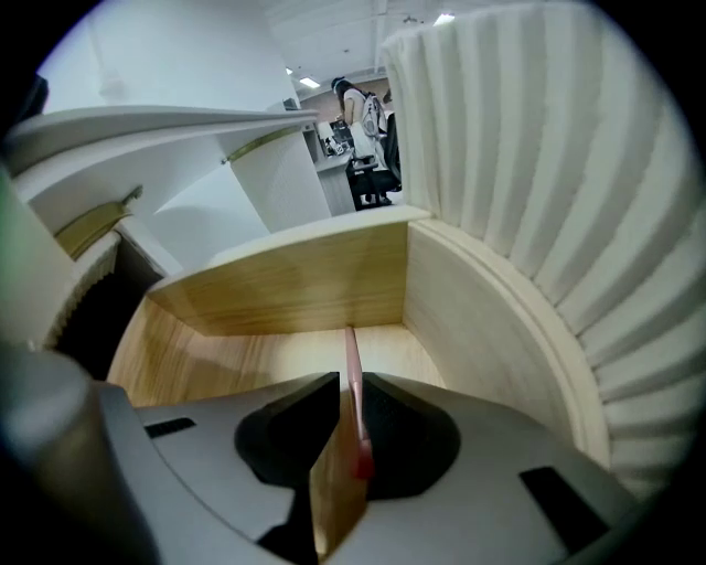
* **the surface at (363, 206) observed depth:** 180.2 cm
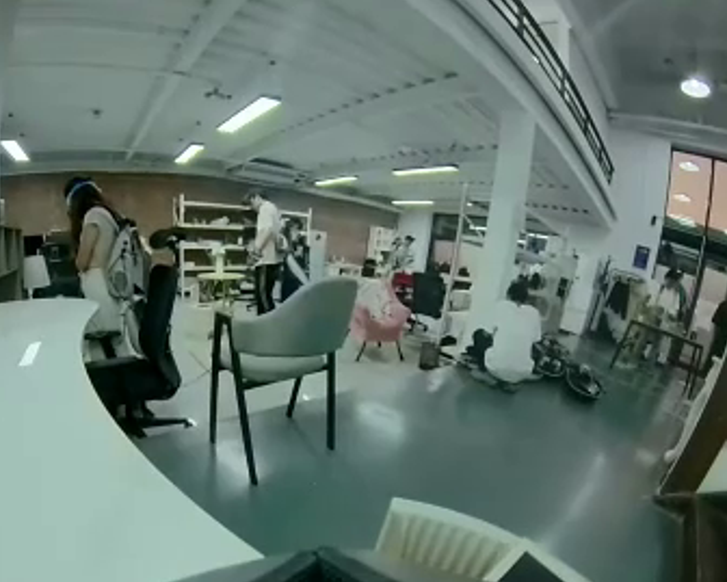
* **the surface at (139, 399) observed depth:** 131.5 cm
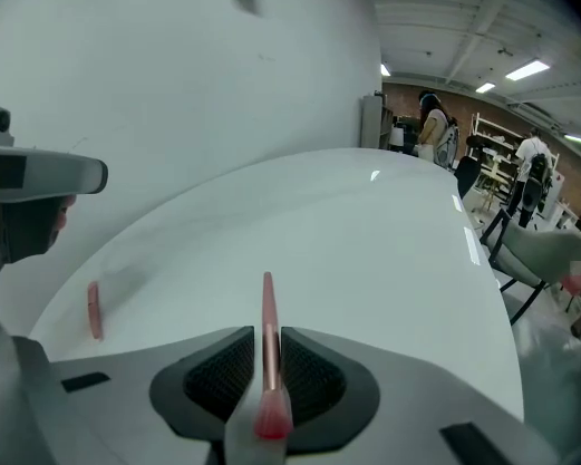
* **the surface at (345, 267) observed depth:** 16.0 cm
